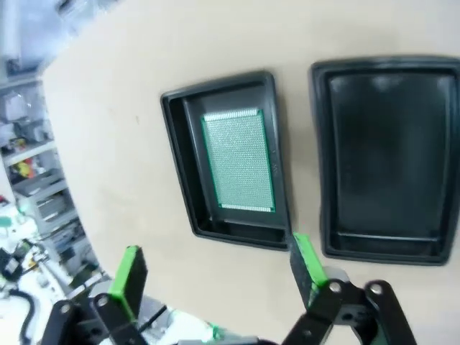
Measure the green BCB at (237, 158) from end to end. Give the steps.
Physical size ≈ 12.2 cm
Endpoints: (231, 110), (244, 210)
Size in the image = √((244 - 231)² + (210 - 110)²) = 101 px
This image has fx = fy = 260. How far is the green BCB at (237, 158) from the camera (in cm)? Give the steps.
Depth = focal length · physical size / size in the image = 260 · 12.2 / 101 = 31.4 cm
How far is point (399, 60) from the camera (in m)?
0.158
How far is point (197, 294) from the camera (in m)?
0.454
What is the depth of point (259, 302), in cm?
37.7
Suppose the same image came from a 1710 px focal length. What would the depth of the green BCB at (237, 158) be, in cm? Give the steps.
Depth = focal length · physical size / size in the image = 1710 · 12.2 / 101 = 206.6 cm
